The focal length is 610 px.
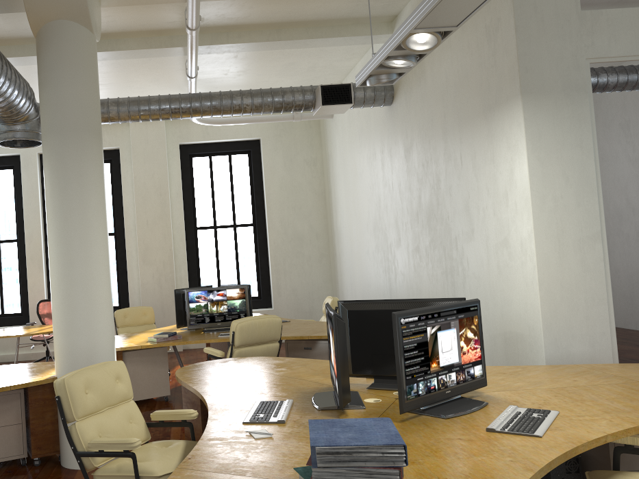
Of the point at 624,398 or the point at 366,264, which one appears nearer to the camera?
the point at 624,398

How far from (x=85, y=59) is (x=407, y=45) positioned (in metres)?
2.64

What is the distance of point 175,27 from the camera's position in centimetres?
708

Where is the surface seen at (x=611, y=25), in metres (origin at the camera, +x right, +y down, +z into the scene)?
(2.29, -1.71, 5.42)

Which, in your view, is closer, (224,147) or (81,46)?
(81,46)

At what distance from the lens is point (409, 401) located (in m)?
3.21

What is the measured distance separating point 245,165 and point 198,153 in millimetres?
8127

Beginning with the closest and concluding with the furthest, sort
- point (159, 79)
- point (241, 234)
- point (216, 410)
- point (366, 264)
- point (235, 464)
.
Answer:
point (235, 464) < point (216, 410) < point (159, 79) < point (366, 264) < point (241, 234)

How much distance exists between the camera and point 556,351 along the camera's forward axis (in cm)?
521

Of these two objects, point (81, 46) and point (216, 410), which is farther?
point (81, 46)

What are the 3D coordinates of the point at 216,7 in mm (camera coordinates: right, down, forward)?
(-1140, -2585, 6677)

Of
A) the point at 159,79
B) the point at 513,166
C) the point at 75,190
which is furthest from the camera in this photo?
the point at 159,79

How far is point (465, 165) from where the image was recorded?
6.25 m

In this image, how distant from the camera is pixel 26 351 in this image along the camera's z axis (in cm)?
1065

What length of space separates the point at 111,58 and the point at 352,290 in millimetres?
5470

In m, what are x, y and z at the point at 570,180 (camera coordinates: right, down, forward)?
(1.94, -0.47, 5.29)

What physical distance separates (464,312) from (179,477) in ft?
6.26

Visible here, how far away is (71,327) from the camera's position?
184 inches

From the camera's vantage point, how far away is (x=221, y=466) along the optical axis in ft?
8.34

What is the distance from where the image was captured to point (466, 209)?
6287mm

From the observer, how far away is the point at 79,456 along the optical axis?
323 cm

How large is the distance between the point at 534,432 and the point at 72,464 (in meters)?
3.52

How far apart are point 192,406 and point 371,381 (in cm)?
146
